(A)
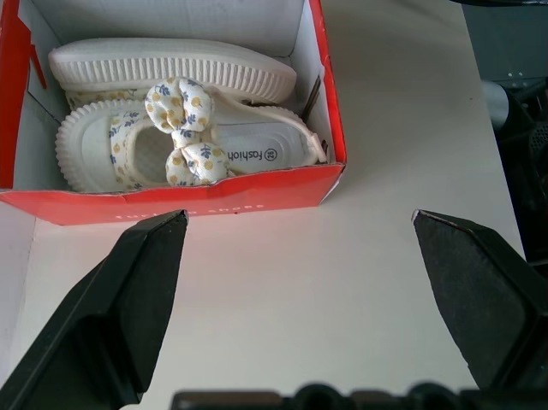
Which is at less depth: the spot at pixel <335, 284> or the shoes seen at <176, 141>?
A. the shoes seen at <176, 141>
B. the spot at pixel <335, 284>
A
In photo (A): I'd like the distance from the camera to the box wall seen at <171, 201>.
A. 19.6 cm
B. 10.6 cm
A
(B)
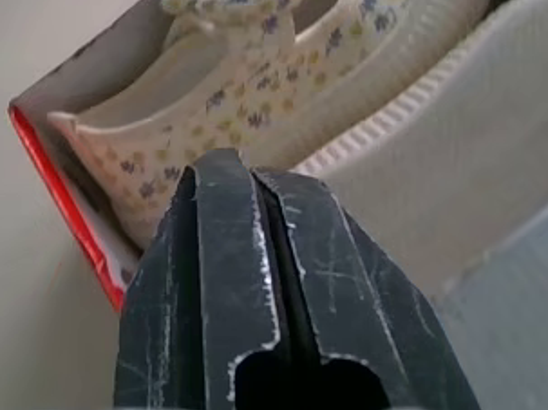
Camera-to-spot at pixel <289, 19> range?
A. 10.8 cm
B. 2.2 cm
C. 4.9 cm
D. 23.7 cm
D
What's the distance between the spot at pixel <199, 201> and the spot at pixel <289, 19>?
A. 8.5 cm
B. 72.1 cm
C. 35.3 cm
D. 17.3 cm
D
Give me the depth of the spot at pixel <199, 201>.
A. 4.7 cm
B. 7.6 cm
B
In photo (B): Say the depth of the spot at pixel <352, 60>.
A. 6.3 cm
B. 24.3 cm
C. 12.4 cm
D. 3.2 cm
B
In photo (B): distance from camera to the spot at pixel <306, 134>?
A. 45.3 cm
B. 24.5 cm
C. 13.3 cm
B
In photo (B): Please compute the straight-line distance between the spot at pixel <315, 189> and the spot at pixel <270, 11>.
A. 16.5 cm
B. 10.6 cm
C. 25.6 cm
A
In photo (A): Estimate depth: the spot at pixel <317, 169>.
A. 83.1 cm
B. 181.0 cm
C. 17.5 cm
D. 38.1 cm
C
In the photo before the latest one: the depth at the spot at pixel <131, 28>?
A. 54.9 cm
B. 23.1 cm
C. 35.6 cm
B
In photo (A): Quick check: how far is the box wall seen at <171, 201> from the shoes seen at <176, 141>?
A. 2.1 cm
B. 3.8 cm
B
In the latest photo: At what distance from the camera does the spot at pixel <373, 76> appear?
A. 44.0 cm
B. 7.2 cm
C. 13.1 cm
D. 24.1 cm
D
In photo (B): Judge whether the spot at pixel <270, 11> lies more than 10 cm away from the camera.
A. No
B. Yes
B
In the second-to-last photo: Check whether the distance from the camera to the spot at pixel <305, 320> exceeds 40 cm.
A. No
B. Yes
A
